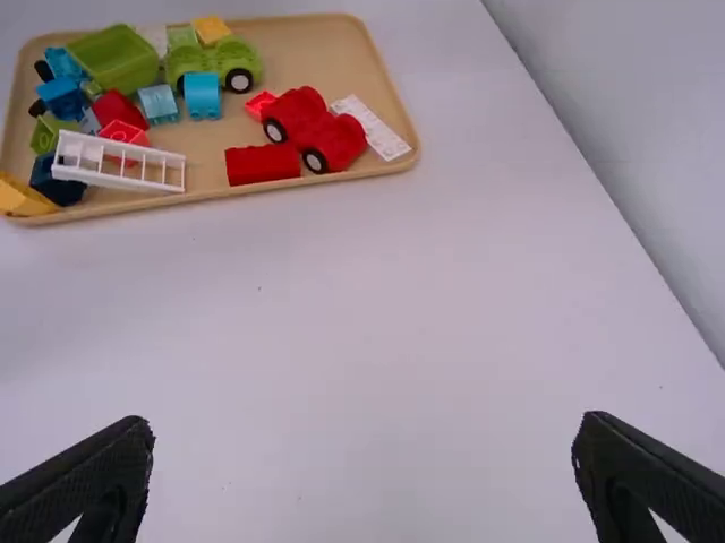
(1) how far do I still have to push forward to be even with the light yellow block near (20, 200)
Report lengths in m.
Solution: 0.257
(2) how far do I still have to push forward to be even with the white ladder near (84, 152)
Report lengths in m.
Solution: 0.297
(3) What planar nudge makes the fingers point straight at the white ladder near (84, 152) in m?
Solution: 0.231 to the left / 0.008 up
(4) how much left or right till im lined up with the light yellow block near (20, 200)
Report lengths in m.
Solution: 0.265 to the left
